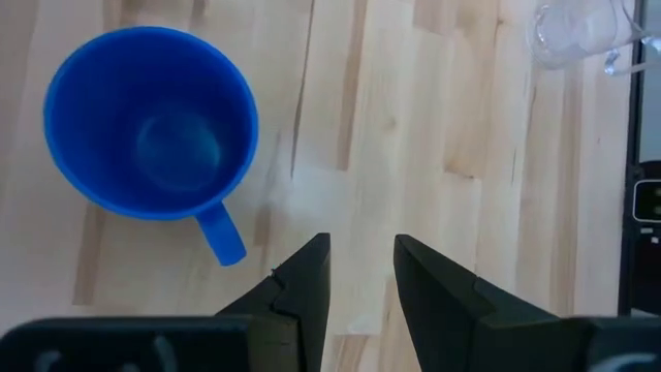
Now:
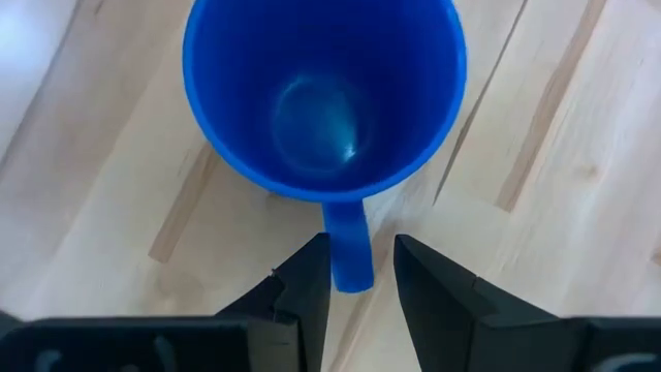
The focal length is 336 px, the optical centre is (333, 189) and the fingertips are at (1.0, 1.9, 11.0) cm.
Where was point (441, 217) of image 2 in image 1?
[302, 192]
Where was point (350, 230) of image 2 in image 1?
[221, 226]
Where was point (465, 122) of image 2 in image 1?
[295, 112]
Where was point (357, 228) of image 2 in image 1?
[225, 222]
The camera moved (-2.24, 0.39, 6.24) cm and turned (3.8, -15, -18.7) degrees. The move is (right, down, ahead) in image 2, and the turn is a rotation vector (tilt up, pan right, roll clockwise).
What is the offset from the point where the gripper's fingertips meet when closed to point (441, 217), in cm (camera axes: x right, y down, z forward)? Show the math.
Same point in image 1: (302, 192)
Lens distortion: small
Without the rotation = (302, 192) rotated by (-3.8, 15, 18.7) degrees = (386, 218)
Disparity in x = 386 − 441 = -55 px
Pixels from centre = 386 − 333 = 53 px
Depth = (focal length × move right − pixels from centre × move ahead) ÷ disparity = (336 × (-2.24) − 53 × 6.24) ÷ (-55) = (-752.64 − 330.72) ÷ (-55) = -1083.36 ÷ (-55) = 19.7 cm
Right of the camera = (x − centre x) × depth ÷ focal length = (441 − 333) × 19.7 ÷ 336 = 6.3 cm
Down from the camera = (y − centre y) × depth ÷ focal length = (217 − 189) × 19.7 ÷ 336 = 1.6 cm
Offset = (right, down, depth) − fingertips = (6.3, 1.6, 19.7) − (1.0, 1.9, 11.0) = (5.3, -0.3, 8.7) cm
Is that point where the fingertips would close? no
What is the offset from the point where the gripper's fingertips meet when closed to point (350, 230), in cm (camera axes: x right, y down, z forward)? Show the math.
Same point in image 1: (221, 226)
Lens distortion: small
Without the rotation = (221, 226) rotated by (-3.8, 15, 18.7) degrees = (302, 224)
Disparity in x = 302 − 350 = -48 px
Pixels from centre = 302 − 333 = -31 px
Depth = (focal length × move right − pixels from centre × move ahead) ÷ disparity = (336 × (-2.24) − (-31) × 6.24) ÷ (-48) = (-752.64 − (-193.44)) ÷ (-48) = -559.2 ÷ (-48) = 11.7 cm
Right of the camera = (x − centre x) × depth ÷ focal length = (350 − 333) × 11.7 ÷ 336 = 0.6 cm
Down from the camera = (y − centre y) × depth ÷ focal length = (230 − 189) × 11.7 ÷ 336 = 1.4 cm
Offset = (right, down, depth) − fingertips = (0.6, 1.4, 11.7) − (1.0, 1.9, 11.0) = (-0.4, -0.5, 0.7) cm
Is that point where the fingertips would close? maybe
